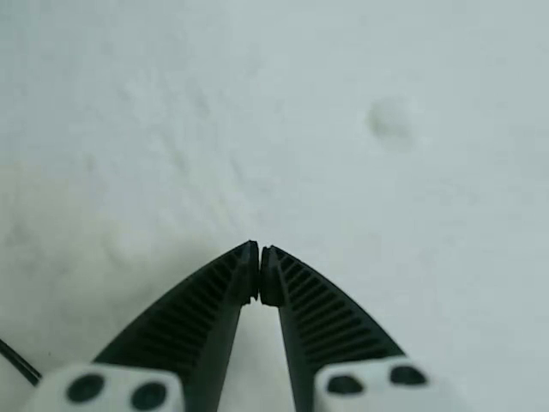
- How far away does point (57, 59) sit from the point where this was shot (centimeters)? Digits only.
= 18.4
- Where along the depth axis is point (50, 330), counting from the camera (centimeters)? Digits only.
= 16.2
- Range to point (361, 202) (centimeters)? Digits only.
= 16.8
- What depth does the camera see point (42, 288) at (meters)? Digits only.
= 0.165
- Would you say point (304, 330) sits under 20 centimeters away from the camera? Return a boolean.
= true
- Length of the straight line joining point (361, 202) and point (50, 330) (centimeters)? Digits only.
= 14.1
